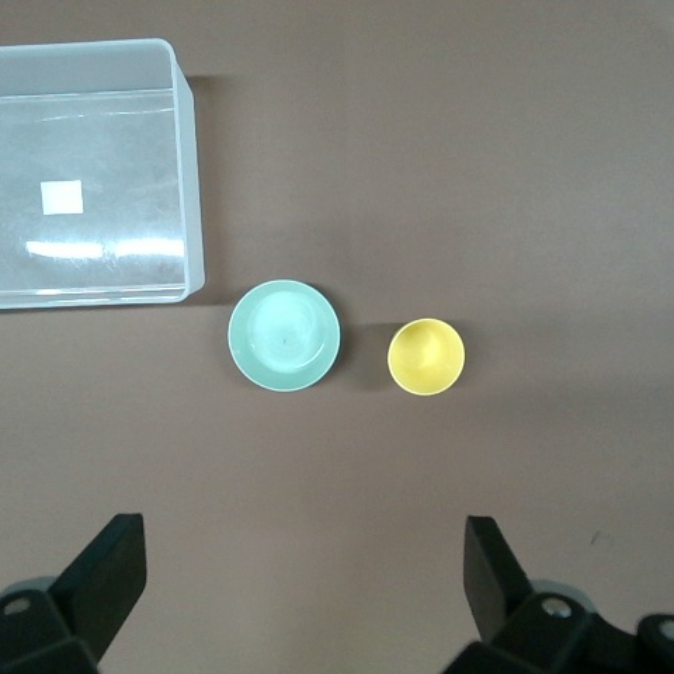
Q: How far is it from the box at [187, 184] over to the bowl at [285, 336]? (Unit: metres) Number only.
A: 0.194
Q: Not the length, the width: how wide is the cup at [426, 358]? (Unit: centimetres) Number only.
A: 8.3
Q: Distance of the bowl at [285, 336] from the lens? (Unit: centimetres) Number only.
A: 62.5
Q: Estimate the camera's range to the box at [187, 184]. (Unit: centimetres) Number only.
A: 55.4
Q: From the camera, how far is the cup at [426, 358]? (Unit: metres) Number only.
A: 0.607
